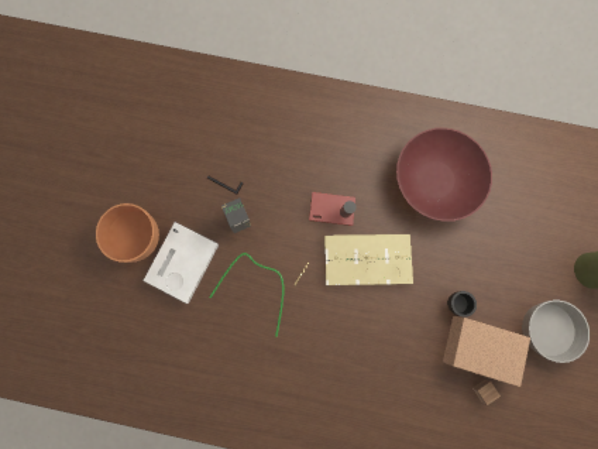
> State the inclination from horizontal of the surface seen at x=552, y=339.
0 degrees.
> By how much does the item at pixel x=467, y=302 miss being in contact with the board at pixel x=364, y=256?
0.069 meters.
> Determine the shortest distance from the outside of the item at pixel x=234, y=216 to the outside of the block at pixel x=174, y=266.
0.037 meters.
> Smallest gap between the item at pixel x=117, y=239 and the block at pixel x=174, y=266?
0.012 meters.
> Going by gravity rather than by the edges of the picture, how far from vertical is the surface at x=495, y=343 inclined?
90 degrees.
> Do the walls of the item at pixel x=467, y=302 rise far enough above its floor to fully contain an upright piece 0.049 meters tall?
No.
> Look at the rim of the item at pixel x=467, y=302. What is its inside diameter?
0.038 meters.
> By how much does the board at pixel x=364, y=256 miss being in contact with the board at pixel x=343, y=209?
0.019 meters.
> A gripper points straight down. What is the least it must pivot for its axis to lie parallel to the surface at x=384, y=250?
90 degrees.
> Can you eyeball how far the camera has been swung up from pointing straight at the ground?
7 degrees.
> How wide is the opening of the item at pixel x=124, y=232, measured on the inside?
0.100 meters.
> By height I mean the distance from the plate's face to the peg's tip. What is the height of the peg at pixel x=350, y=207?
0.067 meters.
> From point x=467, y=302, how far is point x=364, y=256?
0.209 meters.
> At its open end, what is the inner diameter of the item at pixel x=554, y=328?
0.103 meters.
